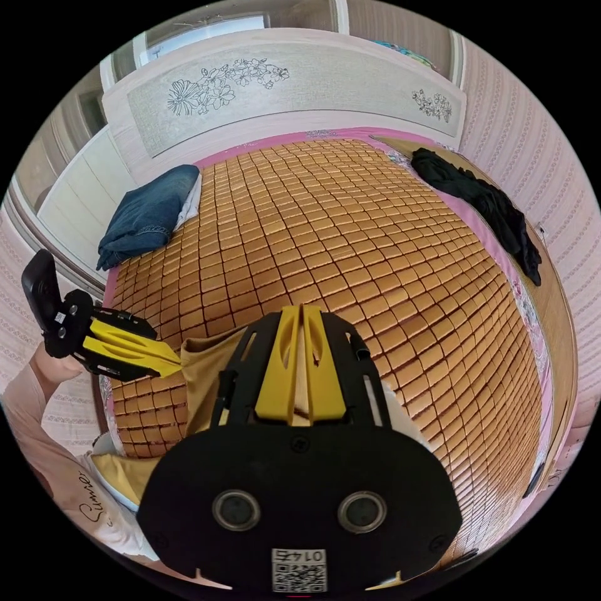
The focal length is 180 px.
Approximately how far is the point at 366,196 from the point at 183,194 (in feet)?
1.27

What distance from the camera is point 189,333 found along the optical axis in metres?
0.21

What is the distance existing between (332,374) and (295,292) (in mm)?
164

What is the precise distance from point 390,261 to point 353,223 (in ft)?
0.31

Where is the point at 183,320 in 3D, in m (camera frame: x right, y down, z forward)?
(-0.168, 0.019, 0.215)

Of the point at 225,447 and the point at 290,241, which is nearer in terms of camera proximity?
the point at 225,447

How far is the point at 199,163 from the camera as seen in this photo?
0.44 m

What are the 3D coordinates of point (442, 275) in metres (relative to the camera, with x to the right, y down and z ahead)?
(0.238, -0.053, 0.237)

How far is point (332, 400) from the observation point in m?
0.06

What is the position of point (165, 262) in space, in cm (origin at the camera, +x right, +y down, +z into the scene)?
(-25.1, -8.1, 25.9)

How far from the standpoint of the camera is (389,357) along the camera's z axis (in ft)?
0.63

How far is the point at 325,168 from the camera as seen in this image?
1.187 feet

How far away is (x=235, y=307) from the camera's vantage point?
222mm

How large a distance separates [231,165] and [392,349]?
59.9 centimetres

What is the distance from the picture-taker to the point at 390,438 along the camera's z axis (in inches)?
1.68

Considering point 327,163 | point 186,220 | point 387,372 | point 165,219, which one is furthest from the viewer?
point 327,163

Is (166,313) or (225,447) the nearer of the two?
(225,447)

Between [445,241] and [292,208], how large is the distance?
1.030 feet

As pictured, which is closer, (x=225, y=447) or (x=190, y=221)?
(x=225, y=447)

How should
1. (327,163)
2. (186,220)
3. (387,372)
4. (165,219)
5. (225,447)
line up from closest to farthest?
(225,447)
(387,372)
(165,219)
(186,220)
(327,163)

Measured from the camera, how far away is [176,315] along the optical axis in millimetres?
218

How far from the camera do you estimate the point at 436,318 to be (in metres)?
0.21

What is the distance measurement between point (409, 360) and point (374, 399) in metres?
0.17
